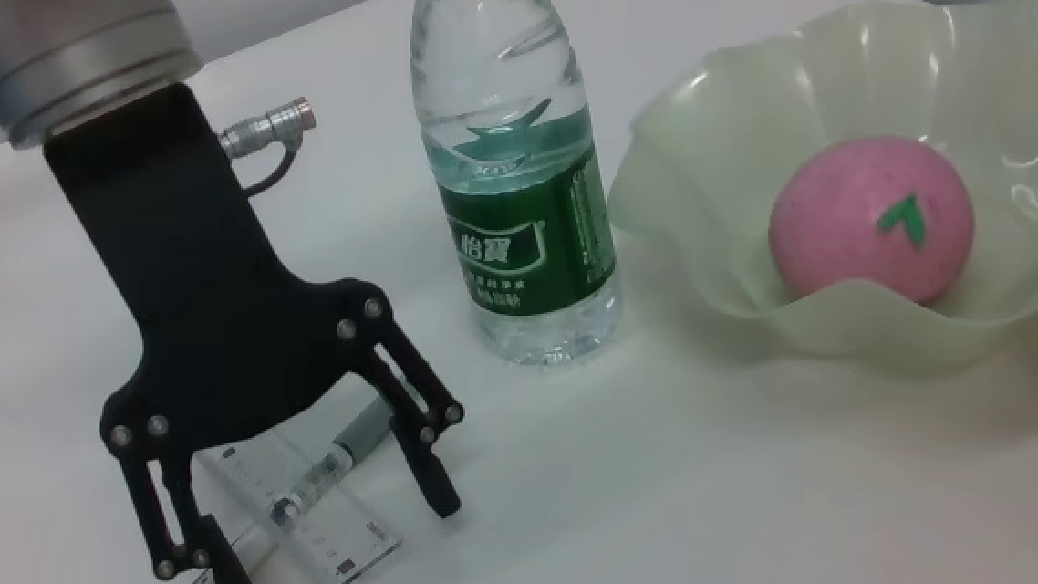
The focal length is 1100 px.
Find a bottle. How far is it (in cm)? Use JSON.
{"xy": [517, 154], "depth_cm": 37.5}
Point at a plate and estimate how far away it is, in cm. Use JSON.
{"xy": [730, 280], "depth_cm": 41.1}
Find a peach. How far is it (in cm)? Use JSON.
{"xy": [871, 223], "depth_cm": 37.4}
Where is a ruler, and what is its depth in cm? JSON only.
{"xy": [298, 521], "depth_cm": 38.8}
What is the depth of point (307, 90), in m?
0.720
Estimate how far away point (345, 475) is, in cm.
41.2
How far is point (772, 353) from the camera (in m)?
0.408
